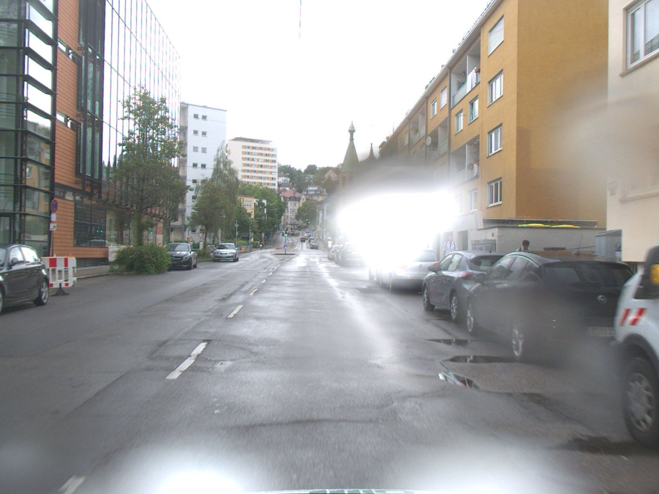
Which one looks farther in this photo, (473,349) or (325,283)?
(325,283)

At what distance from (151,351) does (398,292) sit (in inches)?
477

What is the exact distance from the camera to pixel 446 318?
13901mm

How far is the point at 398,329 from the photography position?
38.4ft

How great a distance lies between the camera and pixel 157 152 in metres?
31.9

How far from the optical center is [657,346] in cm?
521

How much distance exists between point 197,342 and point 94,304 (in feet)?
19.4

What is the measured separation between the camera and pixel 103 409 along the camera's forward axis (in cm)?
581

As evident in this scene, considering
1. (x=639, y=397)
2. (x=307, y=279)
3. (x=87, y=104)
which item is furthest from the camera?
(x=87, y=104)

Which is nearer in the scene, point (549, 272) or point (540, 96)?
point (549, 272)

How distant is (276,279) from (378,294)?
6463 mm

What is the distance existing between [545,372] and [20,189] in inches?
1056

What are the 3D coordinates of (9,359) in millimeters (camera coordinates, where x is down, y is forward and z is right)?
(1337, 8271, -3978)

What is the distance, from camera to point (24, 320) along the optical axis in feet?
39.0

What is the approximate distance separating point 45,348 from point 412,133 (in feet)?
200

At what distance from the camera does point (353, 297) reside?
719 inches

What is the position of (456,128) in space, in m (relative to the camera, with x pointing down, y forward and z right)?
(-8.14, 47.92, 9.18)

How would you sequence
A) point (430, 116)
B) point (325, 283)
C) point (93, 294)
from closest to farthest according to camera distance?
1. point (93, 294)
2. point (325, 283)
3. point (430, 116)

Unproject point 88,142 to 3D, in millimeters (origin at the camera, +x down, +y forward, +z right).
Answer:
(-5117, 33939, -12312)

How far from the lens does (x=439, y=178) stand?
53.3 meters

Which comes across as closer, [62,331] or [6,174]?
[62,331]

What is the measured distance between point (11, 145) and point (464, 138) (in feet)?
92.4

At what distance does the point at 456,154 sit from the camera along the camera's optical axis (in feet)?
161
